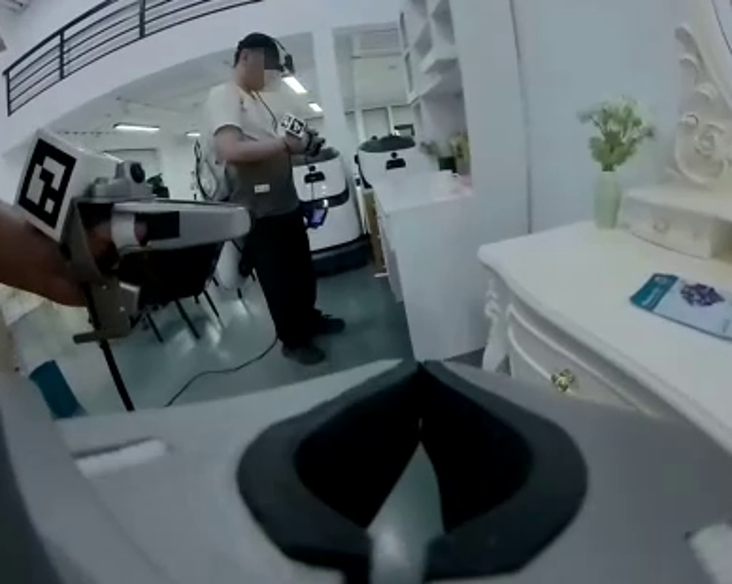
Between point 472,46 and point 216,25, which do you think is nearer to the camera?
point 472,46

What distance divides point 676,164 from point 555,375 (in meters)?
0.52

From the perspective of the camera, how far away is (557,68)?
0.60 m

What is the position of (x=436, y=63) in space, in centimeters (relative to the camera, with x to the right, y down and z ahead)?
(25.4, -90.5, 87.4)

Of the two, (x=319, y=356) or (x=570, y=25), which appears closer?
(x=570, y=25)

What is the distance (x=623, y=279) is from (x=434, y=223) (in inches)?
31.46

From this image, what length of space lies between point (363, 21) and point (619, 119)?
10.611ft

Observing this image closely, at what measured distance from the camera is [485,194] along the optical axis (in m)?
1.03

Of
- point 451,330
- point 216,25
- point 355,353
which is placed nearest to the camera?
point 451,330

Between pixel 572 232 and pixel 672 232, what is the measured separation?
0.707 feet

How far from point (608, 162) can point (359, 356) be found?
1.43m

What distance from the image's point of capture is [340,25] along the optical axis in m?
2.25

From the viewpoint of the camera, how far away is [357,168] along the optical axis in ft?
8.65

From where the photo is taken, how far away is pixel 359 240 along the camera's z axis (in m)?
2.58

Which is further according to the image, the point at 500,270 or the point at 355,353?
the point at 355,353

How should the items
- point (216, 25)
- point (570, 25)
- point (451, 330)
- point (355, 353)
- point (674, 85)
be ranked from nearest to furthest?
point (674, 85)
point (570, 25)
point (451, 330)
point (355, 353)
point (216, 25)

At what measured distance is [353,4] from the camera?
7.005 ft

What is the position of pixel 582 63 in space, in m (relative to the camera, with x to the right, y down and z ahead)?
(0.614, -0.644, 0.498)

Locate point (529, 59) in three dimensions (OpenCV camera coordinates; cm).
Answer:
(58.9, -85.3, 71.5)

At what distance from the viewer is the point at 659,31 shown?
23.6cm

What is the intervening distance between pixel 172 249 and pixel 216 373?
5.697 feet

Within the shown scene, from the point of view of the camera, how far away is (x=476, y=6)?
2.234 feet

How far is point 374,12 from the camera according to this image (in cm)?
218.3
